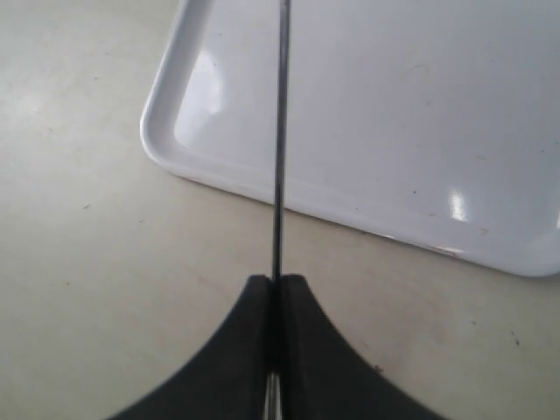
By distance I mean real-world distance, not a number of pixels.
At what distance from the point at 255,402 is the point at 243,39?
0.256 m

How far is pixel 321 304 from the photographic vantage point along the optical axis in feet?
0.801

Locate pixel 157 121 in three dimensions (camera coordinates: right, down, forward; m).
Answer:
(-0.078, -0.046, 0.280)

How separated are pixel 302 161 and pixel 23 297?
0.652 feet

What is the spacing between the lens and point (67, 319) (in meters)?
0.271

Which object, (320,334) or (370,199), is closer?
(320,334)

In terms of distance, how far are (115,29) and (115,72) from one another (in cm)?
3.2

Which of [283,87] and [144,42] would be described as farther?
[144,42]

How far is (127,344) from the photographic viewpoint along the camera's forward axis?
261mm

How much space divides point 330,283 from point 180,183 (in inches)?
4.40

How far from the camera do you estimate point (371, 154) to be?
0.253m

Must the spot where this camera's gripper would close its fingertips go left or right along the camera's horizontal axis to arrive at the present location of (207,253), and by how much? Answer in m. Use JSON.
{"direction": "left", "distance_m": 0.043}

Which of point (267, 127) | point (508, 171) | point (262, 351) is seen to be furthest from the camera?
point (267, 127)

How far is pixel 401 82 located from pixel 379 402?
8.82 inches

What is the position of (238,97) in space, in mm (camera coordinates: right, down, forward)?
(-26, -61, 276)

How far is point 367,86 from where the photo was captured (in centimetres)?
26.0

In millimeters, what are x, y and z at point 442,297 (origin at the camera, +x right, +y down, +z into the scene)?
(88, 56, 233)

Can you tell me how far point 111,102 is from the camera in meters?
0.293

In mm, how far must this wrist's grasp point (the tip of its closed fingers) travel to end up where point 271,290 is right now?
18

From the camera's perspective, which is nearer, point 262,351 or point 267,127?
point 262,351

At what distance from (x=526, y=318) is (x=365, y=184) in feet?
0.352

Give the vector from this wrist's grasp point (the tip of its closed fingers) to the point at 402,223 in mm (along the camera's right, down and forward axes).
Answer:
(69, -15, 120)

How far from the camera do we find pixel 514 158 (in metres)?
0.237

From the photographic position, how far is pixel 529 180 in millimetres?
234

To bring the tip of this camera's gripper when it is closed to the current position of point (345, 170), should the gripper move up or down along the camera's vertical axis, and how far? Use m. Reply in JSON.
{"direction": "up", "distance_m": 0.045}

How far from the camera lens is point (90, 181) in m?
0.285

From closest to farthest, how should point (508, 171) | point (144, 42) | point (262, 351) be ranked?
point (262, 351)
point (508, 171)
point (144, 42)
